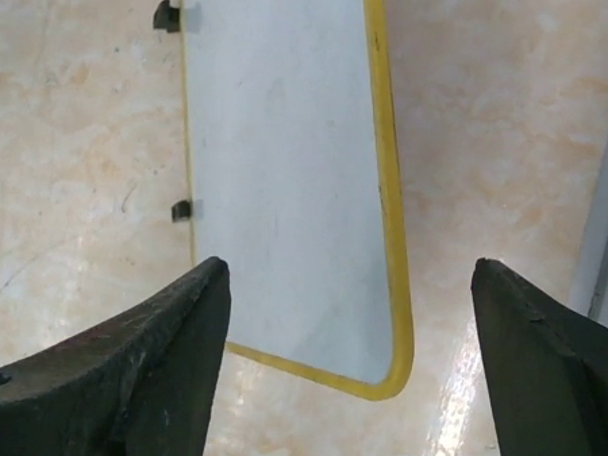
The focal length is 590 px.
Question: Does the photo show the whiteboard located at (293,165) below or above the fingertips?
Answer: Above.

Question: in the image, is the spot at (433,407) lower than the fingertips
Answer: Yes.

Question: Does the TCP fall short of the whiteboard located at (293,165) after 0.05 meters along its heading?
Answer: Yes.

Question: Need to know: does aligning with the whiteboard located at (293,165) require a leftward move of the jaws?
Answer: Yes.

